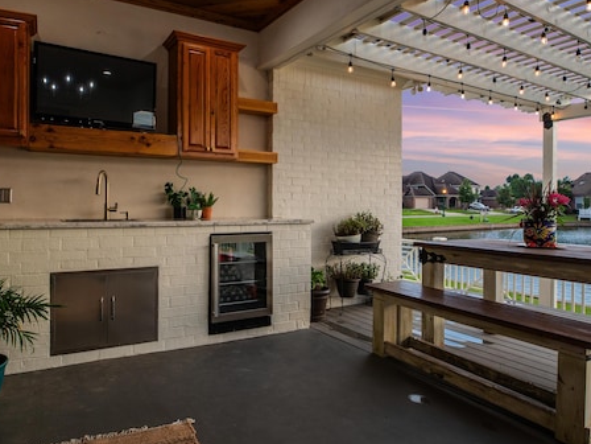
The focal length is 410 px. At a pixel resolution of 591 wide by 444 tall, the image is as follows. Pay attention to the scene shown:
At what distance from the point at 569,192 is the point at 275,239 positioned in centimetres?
402

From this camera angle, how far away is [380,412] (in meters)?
2.66

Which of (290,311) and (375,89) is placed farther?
(375,89)

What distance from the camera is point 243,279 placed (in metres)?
4.10

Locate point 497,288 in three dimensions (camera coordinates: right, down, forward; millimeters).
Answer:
(1982, 649, 4314)

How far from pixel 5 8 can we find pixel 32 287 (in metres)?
2.42

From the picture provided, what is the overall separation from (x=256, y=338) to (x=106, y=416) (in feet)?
5.71

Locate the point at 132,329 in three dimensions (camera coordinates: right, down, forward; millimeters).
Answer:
(-1395, 914, 3431)

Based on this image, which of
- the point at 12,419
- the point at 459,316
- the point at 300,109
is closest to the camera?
the point at 12,419

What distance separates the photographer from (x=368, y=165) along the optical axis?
5610mm

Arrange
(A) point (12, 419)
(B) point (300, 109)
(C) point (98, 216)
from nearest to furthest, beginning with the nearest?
(A) point (12, 419) → (C) point (98, 216) → (B) point (300, 109)

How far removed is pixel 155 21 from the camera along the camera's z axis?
4.00 metres

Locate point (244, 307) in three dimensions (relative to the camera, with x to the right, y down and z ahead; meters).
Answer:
(-0.51, 0.83, 4.05)

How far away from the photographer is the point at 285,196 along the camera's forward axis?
16.0 ft

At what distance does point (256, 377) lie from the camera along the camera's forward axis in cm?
312

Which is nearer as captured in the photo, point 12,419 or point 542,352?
point 12,419

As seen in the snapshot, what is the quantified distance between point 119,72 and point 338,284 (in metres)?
3.43

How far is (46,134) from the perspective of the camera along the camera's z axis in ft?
10.6

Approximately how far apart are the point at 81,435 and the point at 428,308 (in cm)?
242

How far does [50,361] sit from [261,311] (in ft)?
6.14

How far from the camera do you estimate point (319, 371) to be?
10.7 ft

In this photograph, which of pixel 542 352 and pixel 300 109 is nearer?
pixel 542 352

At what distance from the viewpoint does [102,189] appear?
3.77 metres
